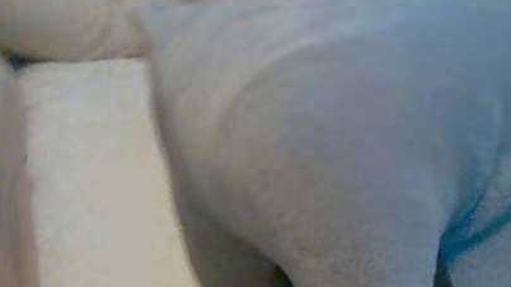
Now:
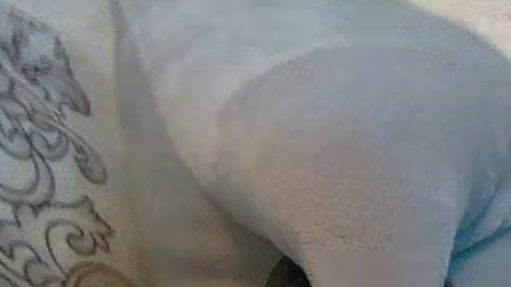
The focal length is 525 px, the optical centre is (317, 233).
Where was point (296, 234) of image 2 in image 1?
moved
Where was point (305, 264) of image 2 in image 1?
moved
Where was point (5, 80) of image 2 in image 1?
out of view
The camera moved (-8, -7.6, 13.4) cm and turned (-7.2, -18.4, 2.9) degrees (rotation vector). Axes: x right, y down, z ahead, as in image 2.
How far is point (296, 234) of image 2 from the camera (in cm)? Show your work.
In image 1: it moved, so can't triangulate
Estimated depth ≈ 7.2 cm
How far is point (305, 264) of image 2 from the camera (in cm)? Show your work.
In image 1: it moved, so can't triangulate
Estimated depth ≈ 7.0 cm
